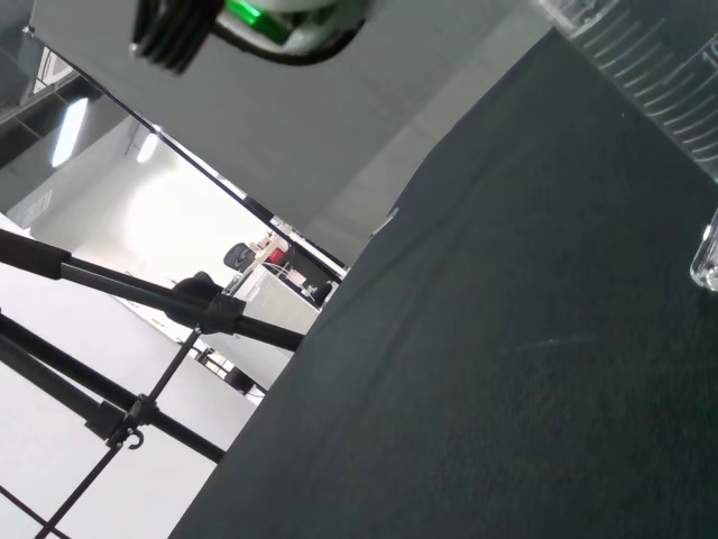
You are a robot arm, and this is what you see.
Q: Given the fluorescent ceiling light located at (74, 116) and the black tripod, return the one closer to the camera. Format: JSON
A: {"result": "black tripod"}
